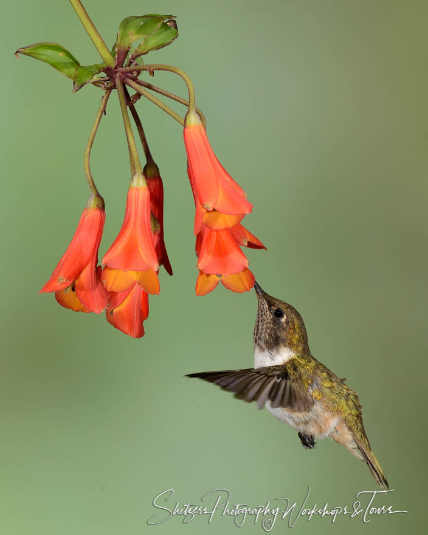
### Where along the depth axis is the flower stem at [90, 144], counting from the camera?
The camera is 249 mm from the flower stem at [90, 144].

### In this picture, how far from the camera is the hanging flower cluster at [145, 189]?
Roughly 260 mm from the viewpoint.

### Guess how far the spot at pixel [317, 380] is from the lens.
It's about 383 mm away.

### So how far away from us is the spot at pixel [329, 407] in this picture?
Estimated at 386 mm.

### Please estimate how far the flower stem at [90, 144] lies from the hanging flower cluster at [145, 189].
Looks like 22 mm.

